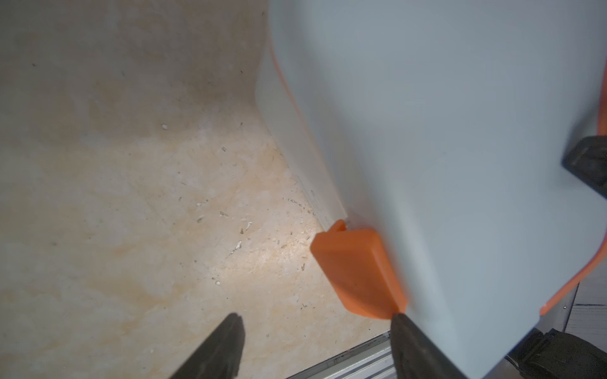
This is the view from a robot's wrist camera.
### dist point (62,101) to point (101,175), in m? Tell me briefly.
Looks like 0.051 m.

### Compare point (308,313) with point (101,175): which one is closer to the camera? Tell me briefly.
Going with point (101,175).

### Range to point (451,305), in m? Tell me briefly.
Roughly 0.090 m.

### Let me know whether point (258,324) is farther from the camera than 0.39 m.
nope

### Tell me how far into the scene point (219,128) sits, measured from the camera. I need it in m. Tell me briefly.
It's 0.184 m away.

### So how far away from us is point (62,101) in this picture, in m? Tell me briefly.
Around 0.148 m.

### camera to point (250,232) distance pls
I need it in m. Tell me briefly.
Depth: 0.215 m.

